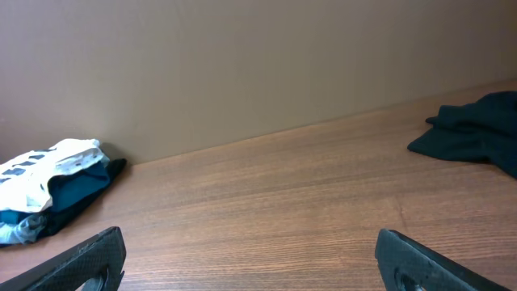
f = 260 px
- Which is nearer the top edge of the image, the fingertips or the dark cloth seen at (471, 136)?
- the dark cloth seen at (471, 136)
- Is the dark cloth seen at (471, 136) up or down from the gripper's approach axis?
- down
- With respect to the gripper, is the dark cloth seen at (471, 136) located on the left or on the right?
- right
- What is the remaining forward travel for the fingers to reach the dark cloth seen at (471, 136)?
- 0.287 m
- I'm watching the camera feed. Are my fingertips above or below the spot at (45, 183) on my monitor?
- below
